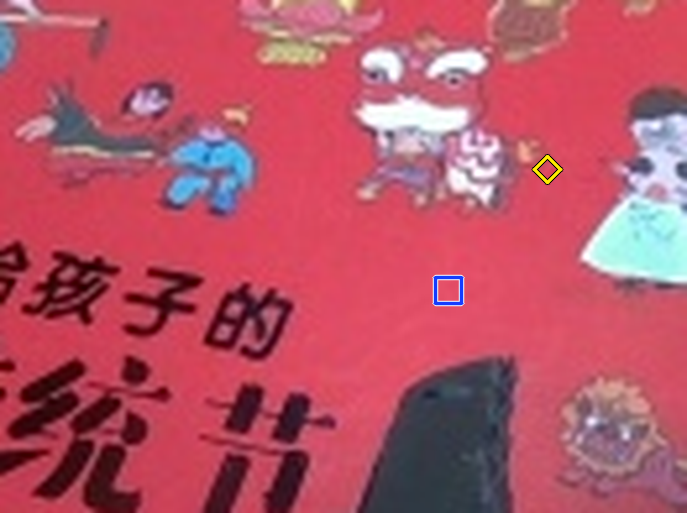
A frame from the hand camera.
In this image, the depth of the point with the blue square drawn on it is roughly 13.1 centimetres.
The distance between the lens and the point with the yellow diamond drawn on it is 13.9 centimetres.
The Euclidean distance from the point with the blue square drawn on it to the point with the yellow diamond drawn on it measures 2.1 centimetres.
